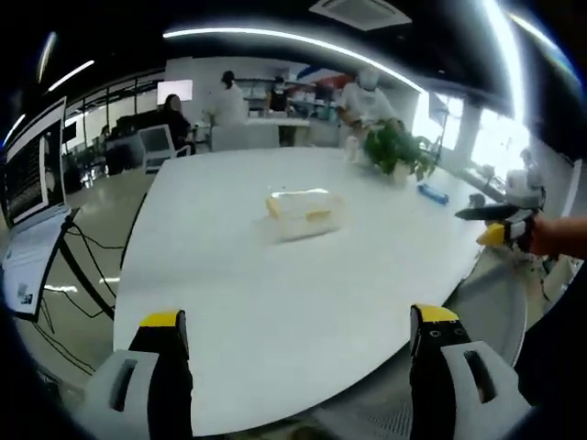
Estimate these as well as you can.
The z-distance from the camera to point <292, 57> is 363.1 cm.
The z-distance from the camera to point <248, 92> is 384.8 cm.
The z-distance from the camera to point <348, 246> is 44.3 cm.
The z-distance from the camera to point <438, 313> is 8.1 cm.
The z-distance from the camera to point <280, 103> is 362.6 cm.
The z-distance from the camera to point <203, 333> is 23.2 cm.
